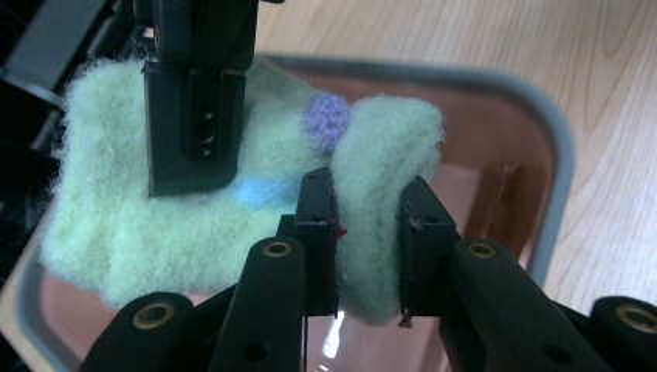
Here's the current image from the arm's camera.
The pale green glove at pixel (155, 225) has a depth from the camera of 10 cm.
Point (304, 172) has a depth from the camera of 10 cm.
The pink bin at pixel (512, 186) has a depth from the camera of 18 cm.
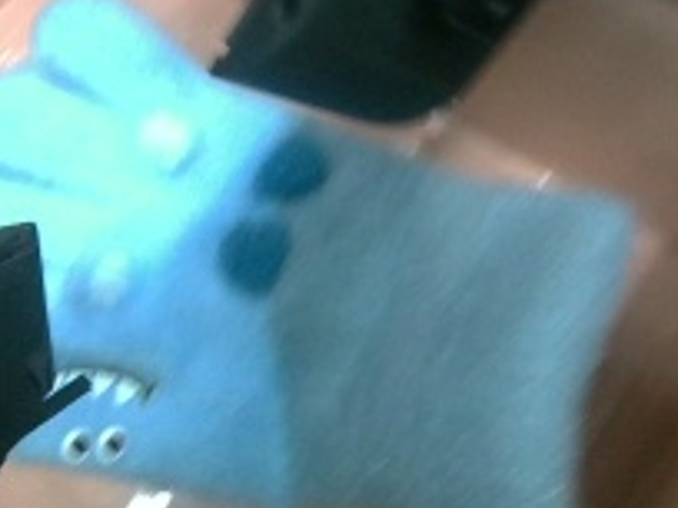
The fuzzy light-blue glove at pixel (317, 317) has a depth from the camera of 12 cm.
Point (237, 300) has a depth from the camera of 12 cm.
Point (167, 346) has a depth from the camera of 13 cm.
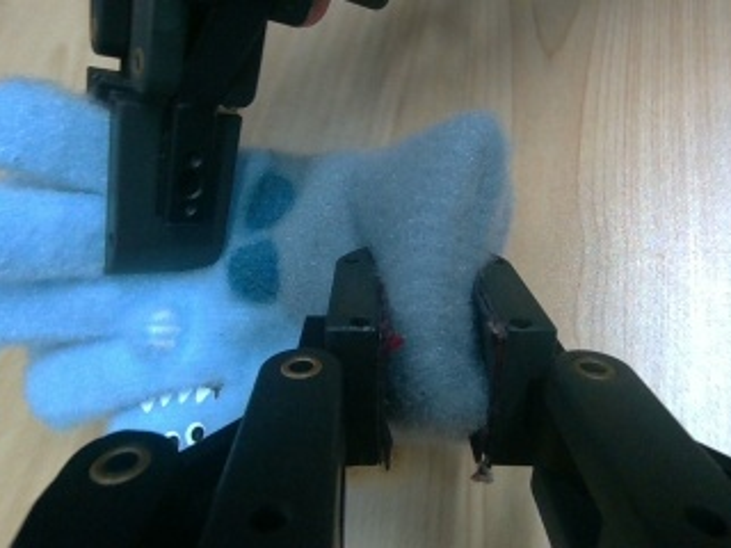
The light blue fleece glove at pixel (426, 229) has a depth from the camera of 9 cm.
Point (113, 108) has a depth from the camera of 10 cm.
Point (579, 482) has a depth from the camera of 6 cm.
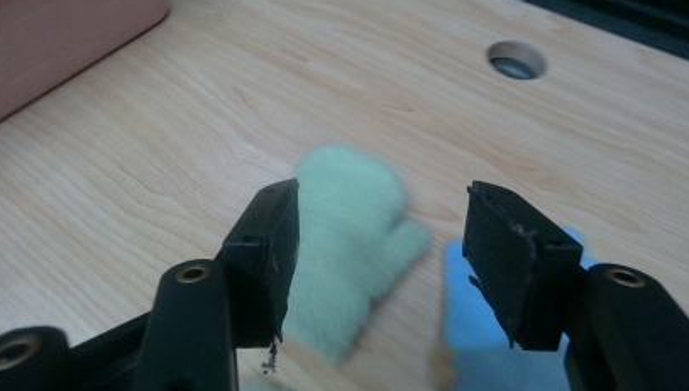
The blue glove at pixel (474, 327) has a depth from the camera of 18 cm.
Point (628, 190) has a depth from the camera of 24 cm.
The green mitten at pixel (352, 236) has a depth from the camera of 20 cm.
